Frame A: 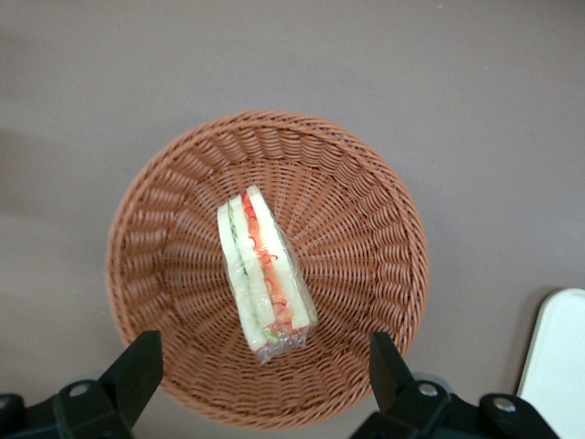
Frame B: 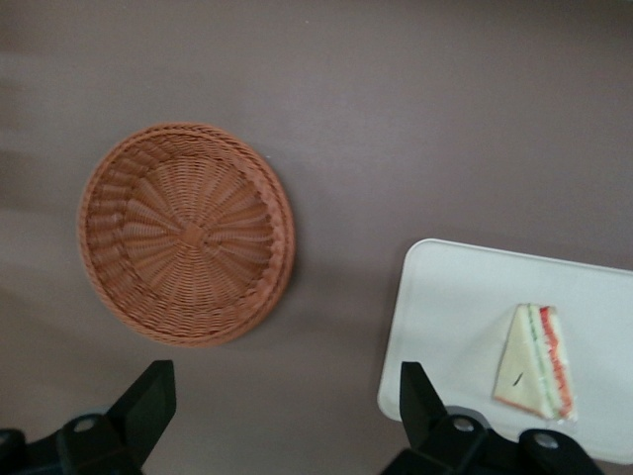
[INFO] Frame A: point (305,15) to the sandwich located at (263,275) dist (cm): 27
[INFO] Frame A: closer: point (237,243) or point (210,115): point (237,243)
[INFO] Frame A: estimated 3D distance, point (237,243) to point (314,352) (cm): 15
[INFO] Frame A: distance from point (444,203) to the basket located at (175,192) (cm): 28
